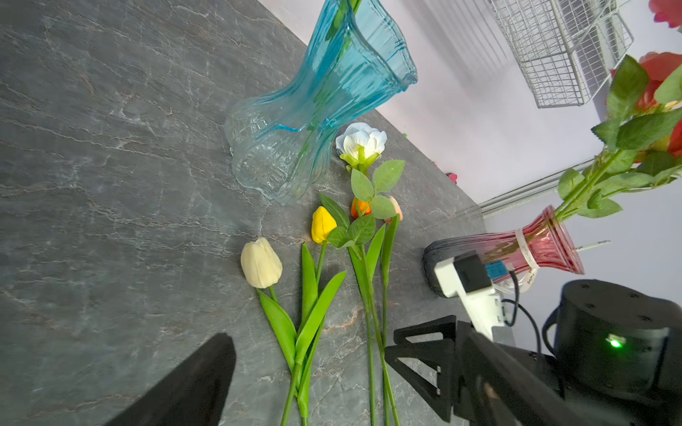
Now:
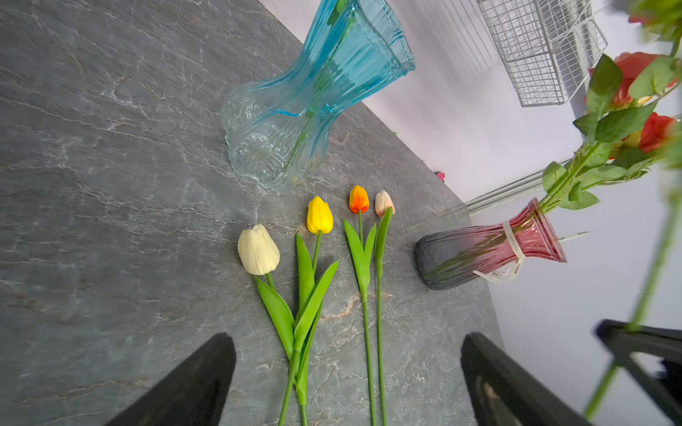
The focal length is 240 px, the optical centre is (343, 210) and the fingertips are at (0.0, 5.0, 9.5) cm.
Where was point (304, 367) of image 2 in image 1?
[306, 379]
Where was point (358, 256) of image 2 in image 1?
[359, 268]
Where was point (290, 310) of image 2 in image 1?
[292, 322]
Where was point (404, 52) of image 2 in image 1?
[406, 64]
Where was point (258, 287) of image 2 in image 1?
[260, 300]
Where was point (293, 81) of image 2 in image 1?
[294, 96]
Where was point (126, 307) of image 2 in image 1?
[133, 322]
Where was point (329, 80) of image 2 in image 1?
[329, 95]
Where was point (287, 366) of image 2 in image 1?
[289, 378]
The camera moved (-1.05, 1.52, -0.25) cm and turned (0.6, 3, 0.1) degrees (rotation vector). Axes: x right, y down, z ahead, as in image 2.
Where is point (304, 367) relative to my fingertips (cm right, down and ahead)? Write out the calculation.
Same point in image 1: (306, 379)
Lens distortion: small
Without the rotation = (306, 379) rotated by (-0.6, -3, -0.1) degrees = (293, 385)
Shift in y = 385 - 367 = 18 px
Pixels from centre = 385 - 210 = 175 px
Depth = (focal length * move down - pixels from centre * move ahead) / shift = (240 * 1.52 - 175 * (-0.25)) / 18 = (364.8 - (-43.75)) / 18 = 408.55 / 18 = 22.7 cm
Right of the camera: about -3.8 cm
Down from the camera: about 14.0 cm
Offset = (right, down, depth) - fingertips = (-3.8, 14.0, 22.7) - (0.0, 5.0, 9.5) = (-3.8, 9.0, 13.2) cm
Between the fingers? no
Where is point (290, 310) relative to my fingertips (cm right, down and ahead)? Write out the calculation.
Same point in image 1: (292, 322)
Lens distortion: small
Without the rotation = (292, 322) rotated by (-0.6, -3, -0.1) degrees = (279, 327)
Shift in y = 327 - 310 = 17 px
Pixels from centre = 327 - 210 = 117 px
Depth = (focal length * move down - pixels from centre * move ahead) / shift = (240 * 1.52 - 117 * (-0.25)) / 17 = (364.8 - (-29.25)) / 17 = 394.05 / 17 = 23.2 cm
Right of the camera: about -5.1 cm
Down from the camera: about 9.1 cm
Offset = (right, down, depth) - fingertips = (-5.1, 9.1, 23.2) - (0.0, 5.0, 9.5) = (-5.1, 4.1, 13.7) cm
Between the fingers? no
